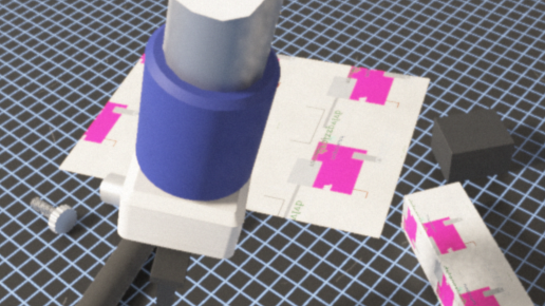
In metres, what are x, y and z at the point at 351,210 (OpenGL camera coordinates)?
(0.066, -0.048, -0.626)

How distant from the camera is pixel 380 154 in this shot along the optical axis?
2.200 ft

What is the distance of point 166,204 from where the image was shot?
0.340 metres

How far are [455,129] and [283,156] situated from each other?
154 mm

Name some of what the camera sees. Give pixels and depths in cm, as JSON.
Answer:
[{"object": "block", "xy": [471, 145], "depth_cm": 61.9}, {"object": "bolt", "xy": [56, 217], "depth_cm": 61.4}]

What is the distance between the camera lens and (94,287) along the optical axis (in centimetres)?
55.8

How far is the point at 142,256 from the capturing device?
586mm

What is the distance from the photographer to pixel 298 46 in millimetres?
794

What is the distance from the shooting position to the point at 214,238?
1.153 ft

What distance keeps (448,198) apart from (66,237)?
0.314m

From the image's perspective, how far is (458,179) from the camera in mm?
637

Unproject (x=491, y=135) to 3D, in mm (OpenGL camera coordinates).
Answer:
(185, 15, -625)

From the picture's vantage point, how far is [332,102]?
2.381 ft
